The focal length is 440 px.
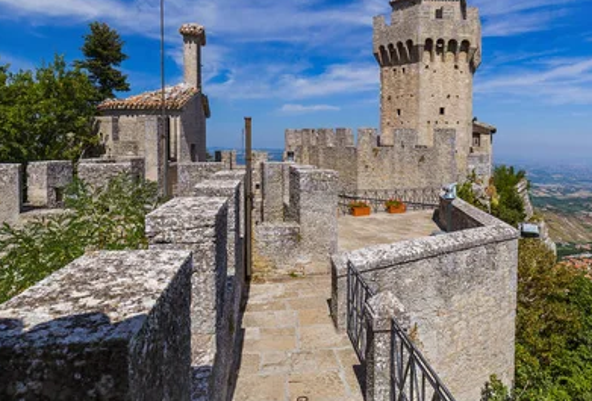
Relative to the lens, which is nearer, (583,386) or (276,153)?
(583,386)

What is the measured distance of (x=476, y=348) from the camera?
753cm

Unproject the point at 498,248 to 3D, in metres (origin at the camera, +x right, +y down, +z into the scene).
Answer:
(3.60, 0.85, 7.58)

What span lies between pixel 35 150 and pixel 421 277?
53.6 ft

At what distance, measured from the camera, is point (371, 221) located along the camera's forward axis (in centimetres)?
1456

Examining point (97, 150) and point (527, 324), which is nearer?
point (527, 324)

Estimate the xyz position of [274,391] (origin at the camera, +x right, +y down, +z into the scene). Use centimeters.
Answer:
(-20, 194, 463)

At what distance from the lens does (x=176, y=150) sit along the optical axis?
16.4 m

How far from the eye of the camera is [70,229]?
4.96 m

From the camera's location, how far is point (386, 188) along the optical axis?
1903 cm

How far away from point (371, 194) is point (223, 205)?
51.4ft

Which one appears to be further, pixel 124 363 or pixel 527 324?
pixel 527 324

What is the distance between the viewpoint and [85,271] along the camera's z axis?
1.65 m

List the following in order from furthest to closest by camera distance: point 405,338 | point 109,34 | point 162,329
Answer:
point 109,34
point 405,338
point 162,329

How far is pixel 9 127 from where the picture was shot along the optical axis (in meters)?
15.9

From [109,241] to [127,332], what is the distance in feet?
13.4

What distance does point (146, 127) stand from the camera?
1313cm

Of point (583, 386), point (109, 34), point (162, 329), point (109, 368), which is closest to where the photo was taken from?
point (109, 368)

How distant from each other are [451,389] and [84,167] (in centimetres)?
702

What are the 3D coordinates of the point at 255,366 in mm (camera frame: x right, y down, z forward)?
(-440, 1854, 5059)

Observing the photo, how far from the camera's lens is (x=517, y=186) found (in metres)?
22.0

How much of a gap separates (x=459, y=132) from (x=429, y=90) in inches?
130

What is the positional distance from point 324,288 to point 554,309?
7182 mm
